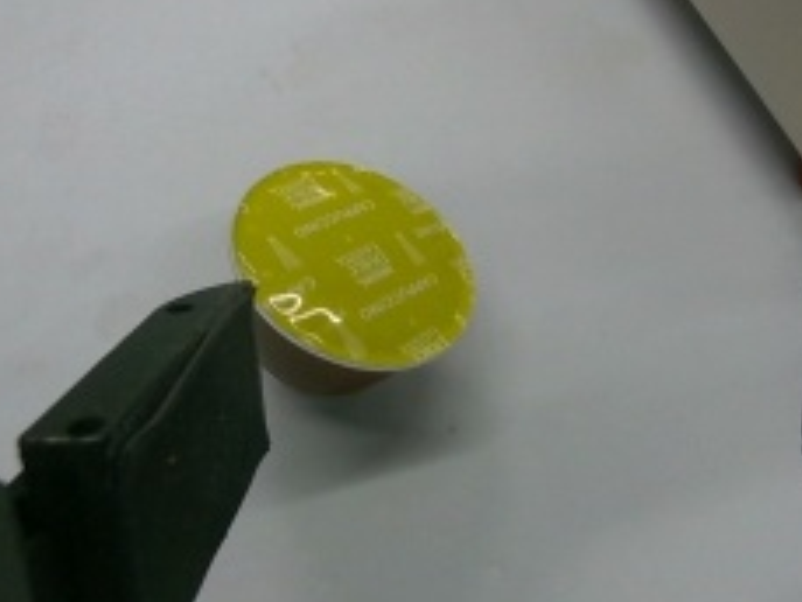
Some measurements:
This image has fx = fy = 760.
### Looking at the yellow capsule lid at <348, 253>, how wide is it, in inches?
approximately 2.0 inches

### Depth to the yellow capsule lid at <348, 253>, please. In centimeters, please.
approximately 15.5 centimeters

